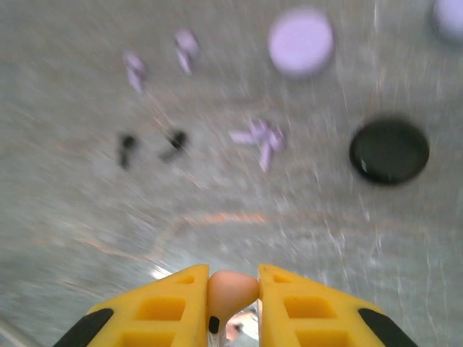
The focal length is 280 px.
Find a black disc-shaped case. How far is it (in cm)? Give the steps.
Location: (388, 150)
Opposite edges: (389, 117), (389, 184)
Span in pixels = 184 - 117 = 67 px
Real span ≈ 4.6 cm
Distance = focal length * real span / span in pixels = 280 * 4.6 / 67 = 19.2 cm
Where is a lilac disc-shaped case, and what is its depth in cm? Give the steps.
Location: (300, 42)
Opposite edges: (268, 43), (333, 43)
Span in pixels = 333 - 268 = 65 px
Real span ≈ 5.0 cm
Distance = focal length * real span / span in pixels = 280 * 5.0 / 65 = 21.5 cm
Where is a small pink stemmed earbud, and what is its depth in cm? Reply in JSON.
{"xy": [231, 290], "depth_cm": 8.5}
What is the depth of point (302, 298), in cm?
7.0
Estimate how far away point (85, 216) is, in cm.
27.9
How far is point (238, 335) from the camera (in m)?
0.218
